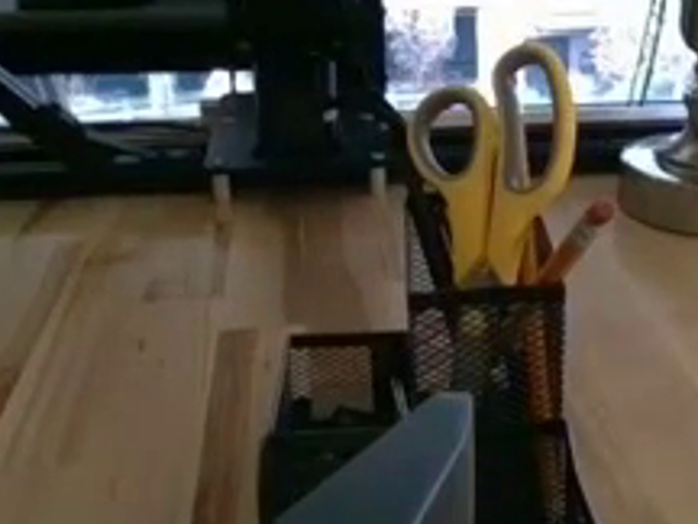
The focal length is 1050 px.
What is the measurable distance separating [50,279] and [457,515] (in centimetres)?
55.9

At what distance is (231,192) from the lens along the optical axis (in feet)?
2.426

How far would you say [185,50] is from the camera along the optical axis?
103.6 cm

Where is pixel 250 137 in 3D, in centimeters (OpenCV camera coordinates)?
(-6.7, -9.0, 78.0)

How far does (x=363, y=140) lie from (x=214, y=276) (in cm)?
18.9

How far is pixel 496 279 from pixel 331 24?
38.5 cm

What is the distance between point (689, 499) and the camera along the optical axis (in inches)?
15.35

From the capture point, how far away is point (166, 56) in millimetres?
1044

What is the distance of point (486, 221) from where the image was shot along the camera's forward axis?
1.310 feet

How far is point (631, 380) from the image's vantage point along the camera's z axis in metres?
0.479

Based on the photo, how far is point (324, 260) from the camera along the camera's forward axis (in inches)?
24.73

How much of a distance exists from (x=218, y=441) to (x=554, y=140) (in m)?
0.188

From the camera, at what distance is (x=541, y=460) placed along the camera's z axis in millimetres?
354

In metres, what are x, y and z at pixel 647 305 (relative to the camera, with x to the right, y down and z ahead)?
(0.163, 0.024, 0.552)

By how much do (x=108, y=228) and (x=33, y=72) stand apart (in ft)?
1.434

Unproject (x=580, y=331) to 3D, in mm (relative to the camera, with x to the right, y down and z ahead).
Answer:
(120, 36, 529)

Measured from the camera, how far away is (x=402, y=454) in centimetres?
8.9
